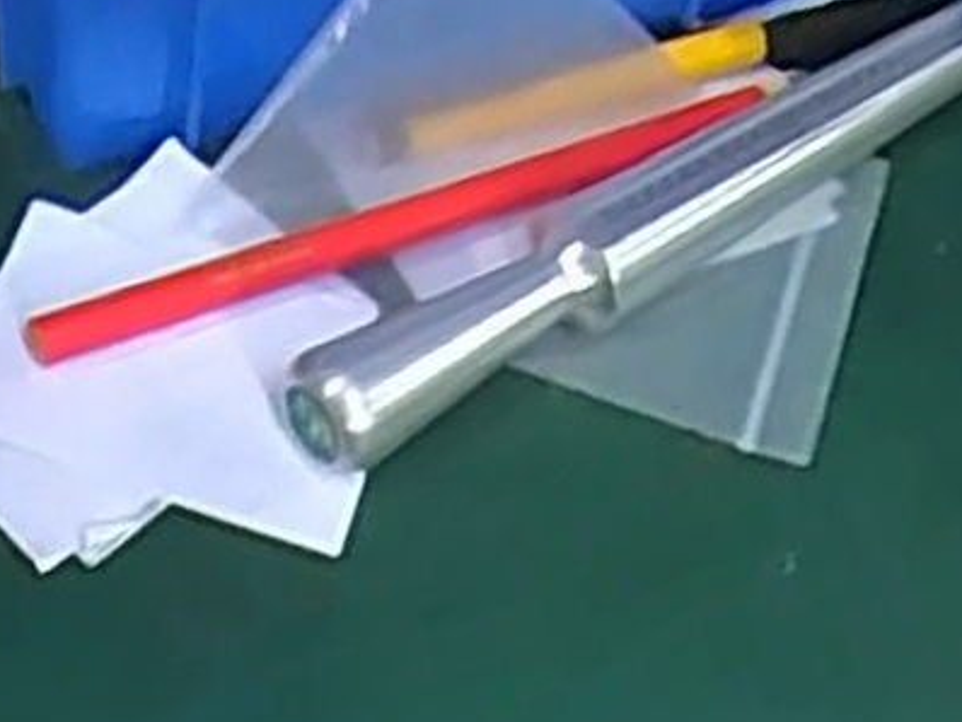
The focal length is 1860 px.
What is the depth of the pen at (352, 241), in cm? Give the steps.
Edges: (23, 346), (762, 98)
True span across the view ≈ 14.4 cm
Span in the image = √((762 - 23)² + (346 - 98)²) = 780 px
Distance = focal length · true span / span in the image = 1860 · 14.4 / 780 = 34.3 cm
